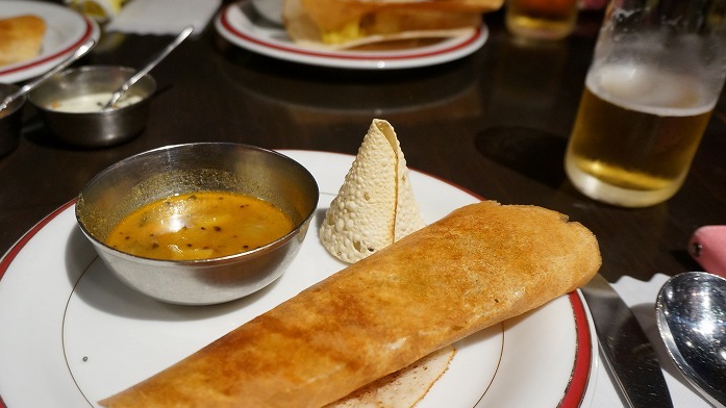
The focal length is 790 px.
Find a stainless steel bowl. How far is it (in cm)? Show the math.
Position in the image: (192, 178)
Endpoints: (79, 222), (315, 209)
Apparent span = sqrt((315 - 79)^2 + (222 - 209)^2) = 236 px
Physical span ≈ 11.8 cm
Distance = focal length * physical span / apparent span = 790 * 11.8 / 236 = 39.5 cm
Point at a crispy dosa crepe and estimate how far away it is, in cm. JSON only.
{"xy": [359, 327], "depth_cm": 32.3}
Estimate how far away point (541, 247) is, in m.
0.36
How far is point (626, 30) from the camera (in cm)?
45.3
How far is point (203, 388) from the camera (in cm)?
30.3
